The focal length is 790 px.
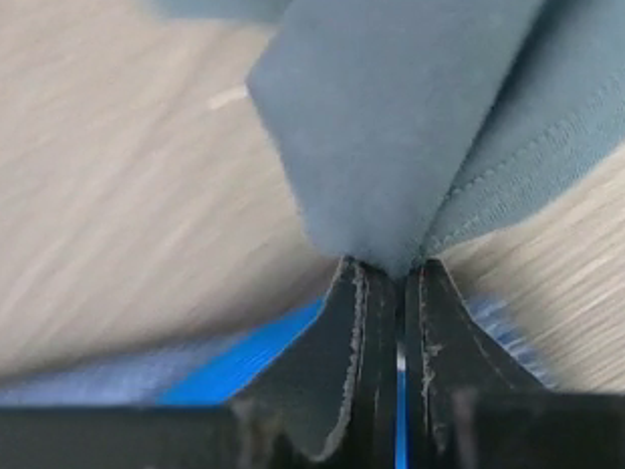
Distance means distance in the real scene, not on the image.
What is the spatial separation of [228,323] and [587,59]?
0.155 meters

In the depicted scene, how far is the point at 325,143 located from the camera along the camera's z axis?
212mm

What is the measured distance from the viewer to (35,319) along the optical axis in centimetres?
32.1

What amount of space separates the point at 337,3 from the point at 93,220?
125mm

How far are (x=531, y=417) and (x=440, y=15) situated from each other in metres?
0.162

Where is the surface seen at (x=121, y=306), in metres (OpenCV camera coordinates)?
(-0.067, 0.025, 0.295)

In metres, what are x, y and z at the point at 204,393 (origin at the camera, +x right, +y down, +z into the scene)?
(-0.033, 0.049, 0.257)

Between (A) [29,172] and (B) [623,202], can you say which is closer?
(B) [623,202]

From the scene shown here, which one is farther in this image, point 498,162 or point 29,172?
point 29,172

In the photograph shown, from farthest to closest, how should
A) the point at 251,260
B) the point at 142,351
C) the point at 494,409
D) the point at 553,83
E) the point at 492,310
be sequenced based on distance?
1. the point at 142,351
2. the point at 251,260
3. the point at 492,310
4. the point at 553,83
5. the point at 494,409

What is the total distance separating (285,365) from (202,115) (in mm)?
150

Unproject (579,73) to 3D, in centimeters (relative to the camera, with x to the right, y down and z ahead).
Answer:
(6.1, -3.7, 17.4)

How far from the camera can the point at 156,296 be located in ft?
0.933

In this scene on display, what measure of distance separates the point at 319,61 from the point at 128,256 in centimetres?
11.2

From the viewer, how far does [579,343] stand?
0.222 m

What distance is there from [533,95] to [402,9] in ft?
0.124

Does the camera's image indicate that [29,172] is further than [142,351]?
No

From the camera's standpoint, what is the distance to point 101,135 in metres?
0.251

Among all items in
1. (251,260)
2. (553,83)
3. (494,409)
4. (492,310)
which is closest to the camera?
(494,409)

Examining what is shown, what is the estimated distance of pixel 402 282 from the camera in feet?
0.395

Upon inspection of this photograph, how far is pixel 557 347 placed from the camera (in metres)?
0.227

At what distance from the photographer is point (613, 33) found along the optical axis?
0.549 feet

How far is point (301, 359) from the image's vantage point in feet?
0.302
